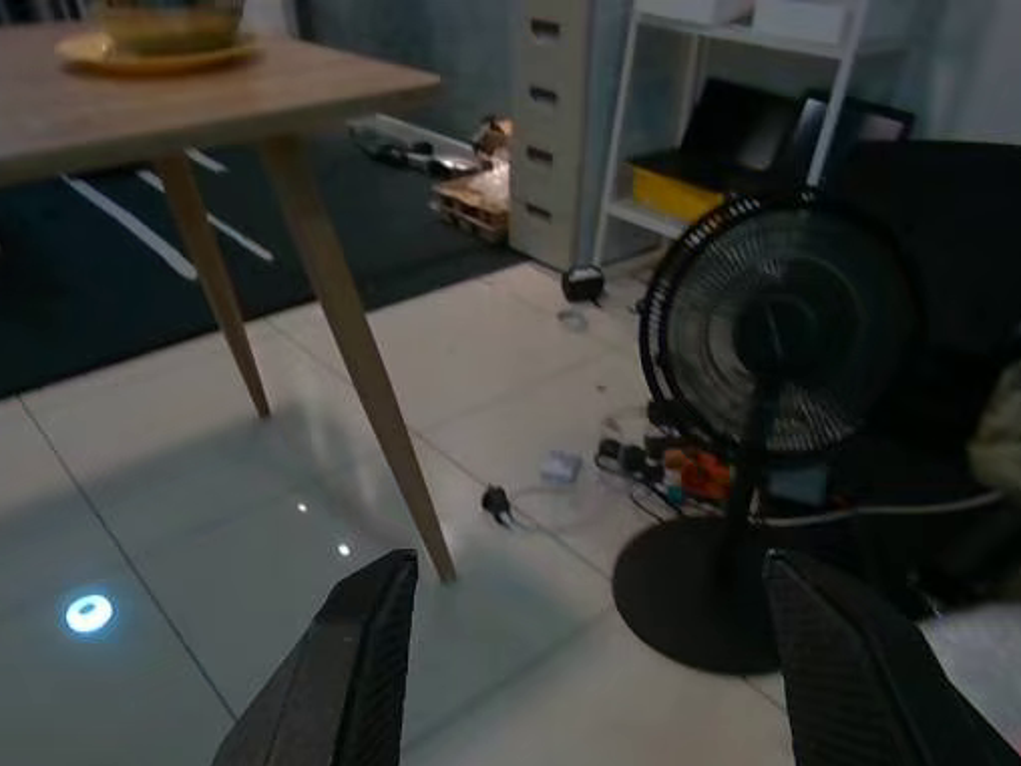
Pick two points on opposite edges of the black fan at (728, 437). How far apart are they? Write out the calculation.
True size ~ 59.3 cm
Endpoints: (644, 639), (828, 202)
Size in pixels = sqrt((828 - 644)**2 + (639 - 202)**2) = 474 px
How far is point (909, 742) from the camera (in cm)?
7.4
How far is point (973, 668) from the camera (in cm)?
82.4
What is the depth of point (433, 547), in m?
1.15
